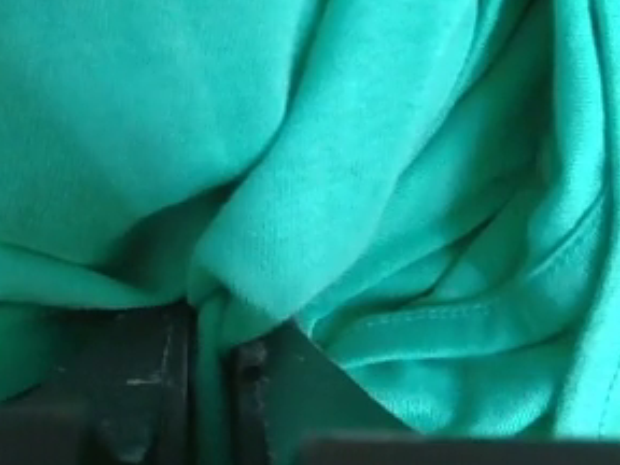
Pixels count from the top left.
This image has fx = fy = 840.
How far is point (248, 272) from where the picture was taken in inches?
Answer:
3.8 in
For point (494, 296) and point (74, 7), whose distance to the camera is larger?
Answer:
Point (494, 296)
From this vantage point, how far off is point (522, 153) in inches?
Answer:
4.9 in
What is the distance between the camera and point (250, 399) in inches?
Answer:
3.4 in
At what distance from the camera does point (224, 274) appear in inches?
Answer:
3.8 in
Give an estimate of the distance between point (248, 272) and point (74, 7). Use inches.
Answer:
1.4 in
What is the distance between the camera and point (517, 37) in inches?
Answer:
4.7 in
